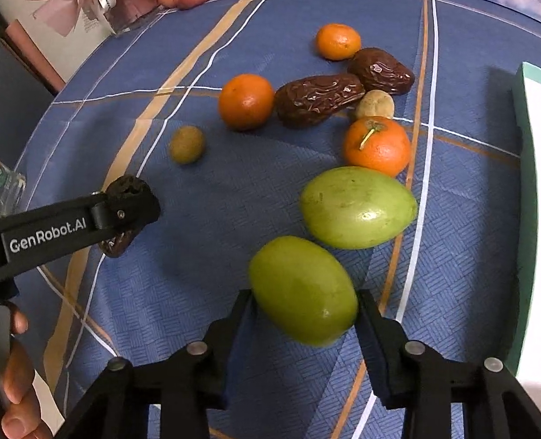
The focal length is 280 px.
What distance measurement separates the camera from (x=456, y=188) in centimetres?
12.6

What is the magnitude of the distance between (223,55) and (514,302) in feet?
0.97

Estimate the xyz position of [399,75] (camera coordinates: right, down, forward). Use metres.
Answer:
(0.079, -0.093, 0.144)

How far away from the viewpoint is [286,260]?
0.346 ft

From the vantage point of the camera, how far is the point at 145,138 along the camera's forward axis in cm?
21.5

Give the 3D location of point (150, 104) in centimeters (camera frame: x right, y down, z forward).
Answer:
(-12.0, -11.2, 23.5)

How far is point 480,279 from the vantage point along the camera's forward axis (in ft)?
0.34

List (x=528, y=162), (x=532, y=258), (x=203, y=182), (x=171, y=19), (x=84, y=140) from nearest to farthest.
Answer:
(x=532, y=258), (x=528, y=162), (x=203, y=182), (x=84, y=140), (x=171, y=19)

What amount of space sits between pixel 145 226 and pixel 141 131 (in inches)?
3.95

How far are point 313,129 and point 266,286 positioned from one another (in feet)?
0.35

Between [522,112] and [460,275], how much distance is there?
0.388ft

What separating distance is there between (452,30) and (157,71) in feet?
1.03

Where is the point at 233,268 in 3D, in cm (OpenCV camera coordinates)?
(-2.0, 2.6, 14.6)

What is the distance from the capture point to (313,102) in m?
0.15

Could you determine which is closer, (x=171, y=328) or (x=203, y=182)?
(x=171, y=328)

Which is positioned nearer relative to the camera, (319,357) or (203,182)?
(319,357)

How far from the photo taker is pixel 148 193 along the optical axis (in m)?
0.17

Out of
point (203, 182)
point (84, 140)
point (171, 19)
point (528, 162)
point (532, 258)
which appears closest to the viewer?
point (532, 258)

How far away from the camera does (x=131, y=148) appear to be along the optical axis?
217 millimetres

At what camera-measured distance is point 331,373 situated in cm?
11.2

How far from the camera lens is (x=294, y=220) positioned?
147mm

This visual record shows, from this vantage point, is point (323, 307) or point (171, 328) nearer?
point (323, 307)

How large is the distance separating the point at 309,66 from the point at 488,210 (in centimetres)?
16.6
